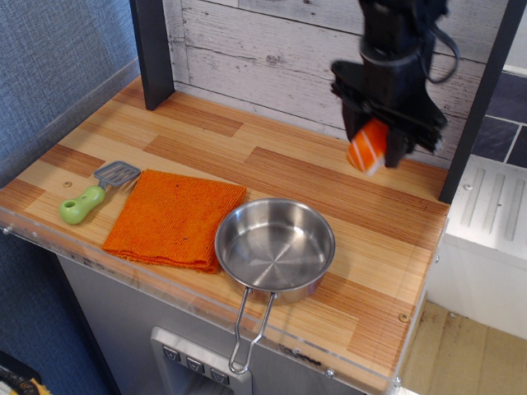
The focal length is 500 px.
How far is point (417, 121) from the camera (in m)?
0.35
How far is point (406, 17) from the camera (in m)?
0.30
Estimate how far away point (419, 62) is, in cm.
35.2
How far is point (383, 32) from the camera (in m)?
0.32
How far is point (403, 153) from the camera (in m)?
0.39
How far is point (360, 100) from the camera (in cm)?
39.5
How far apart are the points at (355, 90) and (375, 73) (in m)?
0.04
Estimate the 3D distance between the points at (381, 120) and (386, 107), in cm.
2.8
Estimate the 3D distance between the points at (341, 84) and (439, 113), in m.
0.09
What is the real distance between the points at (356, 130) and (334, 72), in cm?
5.4
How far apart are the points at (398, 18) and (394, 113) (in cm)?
9.6
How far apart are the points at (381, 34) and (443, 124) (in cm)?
7.9
